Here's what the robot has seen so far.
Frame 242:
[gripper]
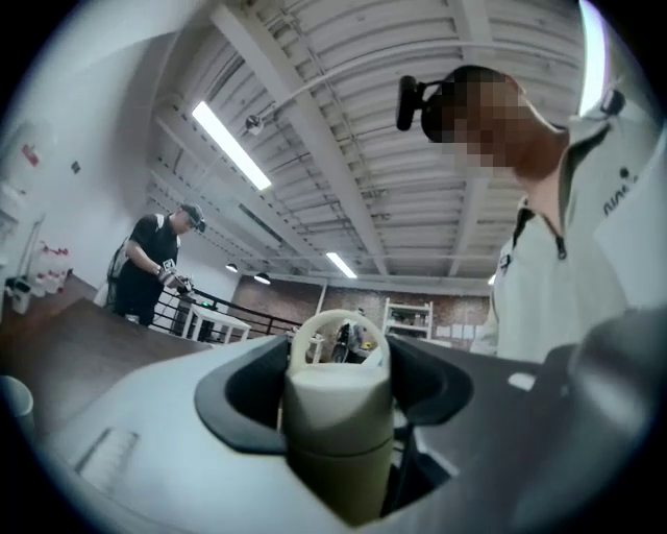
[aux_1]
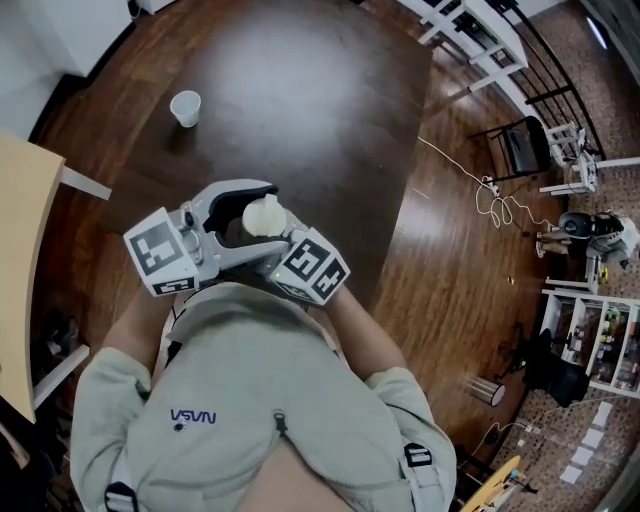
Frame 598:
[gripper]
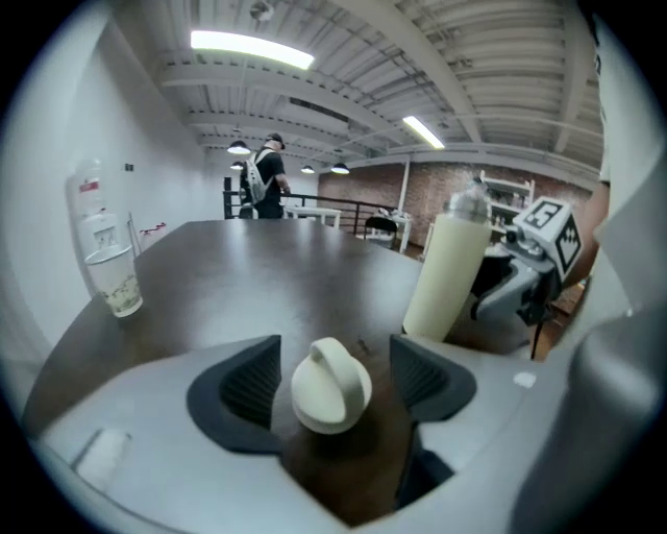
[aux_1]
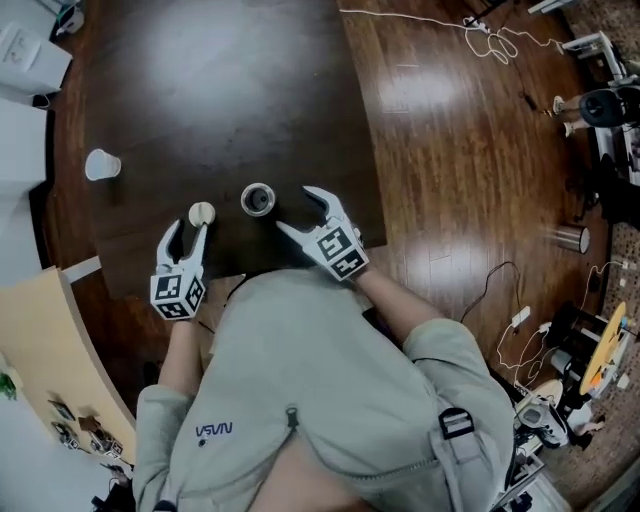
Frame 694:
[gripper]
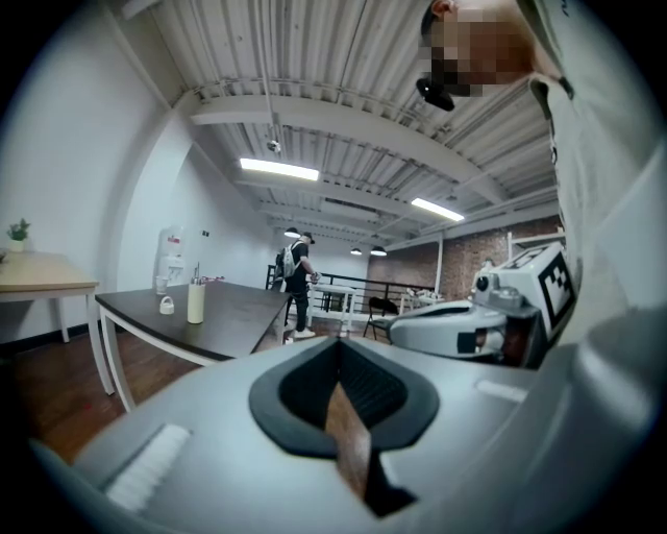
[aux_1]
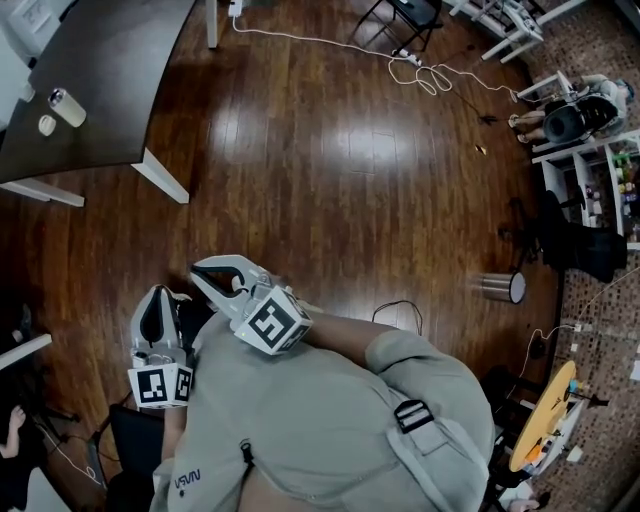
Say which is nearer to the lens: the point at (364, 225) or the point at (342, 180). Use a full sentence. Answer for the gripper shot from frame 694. When the point at (364, 225) and the point at (342, 180) are compared by distance to the camera, the closer is the point at (342, 180).
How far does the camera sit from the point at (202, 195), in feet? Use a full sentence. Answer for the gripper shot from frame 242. The distance between the lens and the point at (202, 195) is 9.0 feet.
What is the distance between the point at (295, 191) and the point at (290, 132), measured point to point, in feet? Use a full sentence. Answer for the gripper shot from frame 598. The point at (295, 191) and the point at (290, 132) sit about 7.3 feet from each other.
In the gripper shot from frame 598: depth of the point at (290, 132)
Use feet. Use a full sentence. The distance between the lens and the point at (290, 132) is 10.0 feet.
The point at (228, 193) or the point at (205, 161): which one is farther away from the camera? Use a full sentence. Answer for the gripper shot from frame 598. Of the point at (228, 193) and the point at (205, 161), the more distant from the viewpoint is the point at (205, 161).
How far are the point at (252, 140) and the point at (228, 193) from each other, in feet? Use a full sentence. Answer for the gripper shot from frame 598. In the real scene, the point at (252, 140) and the point at (228, 193) are separated by 11.0 feet, point to point.
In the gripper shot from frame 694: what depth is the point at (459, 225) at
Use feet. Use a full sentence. The range from the camera to the point at (459, 225) is 9.8 feet.
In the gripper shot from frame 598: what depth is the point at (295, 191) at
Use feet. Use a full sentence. The distance between the camera and the point at (295, 191) comes out to 16.9 feet.
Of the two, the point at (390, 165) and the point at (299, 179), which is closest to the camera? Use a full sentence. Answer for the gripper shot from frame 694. The nearer to the camera, of the point at (390, 165) and the point at (299, 179), is the point at (390, 165).
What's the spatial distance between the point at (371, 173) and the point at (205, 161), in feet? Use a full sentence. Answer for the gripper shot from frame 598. The straight-line distance between the point at (371, 173) and the point at (205, 161) is 17.9 feet.
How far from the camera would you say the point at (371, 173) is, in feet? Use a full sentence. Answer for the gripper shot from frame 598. The point at (371, 173) appears at a camera distance of 14.4 feet.
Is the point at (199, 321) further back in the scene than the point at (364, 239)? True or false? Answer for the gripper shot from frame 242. False.
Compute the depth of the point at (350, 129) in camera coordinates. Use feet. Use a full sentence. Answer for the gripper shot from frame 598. The camera is separated from the point at (350, 129) by 9.7 feet.
